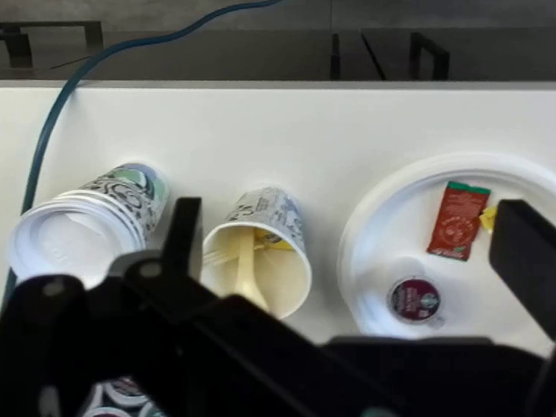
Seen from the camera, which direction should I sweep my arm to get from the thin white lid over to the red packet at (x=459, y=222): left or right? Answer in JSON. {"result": "right"}
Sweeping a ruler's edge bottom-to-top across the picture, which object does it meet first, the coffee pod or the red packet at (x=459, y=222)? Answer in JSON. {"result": "the coffee pod"}
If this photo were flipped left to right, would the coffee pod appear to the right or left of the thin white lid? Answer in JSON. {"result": "left"}
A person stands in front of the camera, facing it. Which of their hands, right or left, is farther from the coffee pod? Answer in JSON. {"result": "right"}
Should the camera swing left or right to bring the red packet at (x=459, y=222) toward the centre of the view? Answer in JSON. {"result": "right"}
